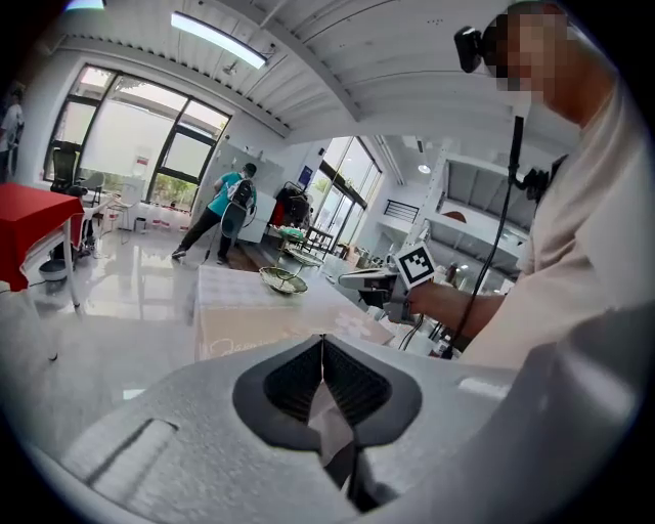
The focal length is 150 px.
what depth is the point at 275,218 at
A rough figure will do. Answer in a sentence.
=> It's about 3.3 m away.
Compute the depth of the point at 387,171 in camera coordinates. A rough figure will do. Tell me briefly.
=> Approximately 5.9 m.
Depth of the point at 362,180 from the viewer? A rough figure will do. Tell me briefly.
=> Approximately 5.6 m.
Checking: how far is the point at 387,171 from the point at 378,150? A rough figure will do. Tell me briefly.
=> Looks like 1.4 m.
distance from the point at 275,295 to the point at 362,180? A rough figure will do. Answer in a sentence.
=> It's about 6.2 m.
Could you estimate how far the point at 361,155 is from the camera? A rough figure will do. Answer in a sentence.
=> It's about 5.0 m away.
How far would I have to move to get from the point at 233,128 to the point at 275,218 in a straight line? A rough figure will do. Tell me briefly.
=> Just about 2.1 m.
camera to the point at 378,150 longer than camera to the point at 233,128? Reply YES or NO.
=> YES.
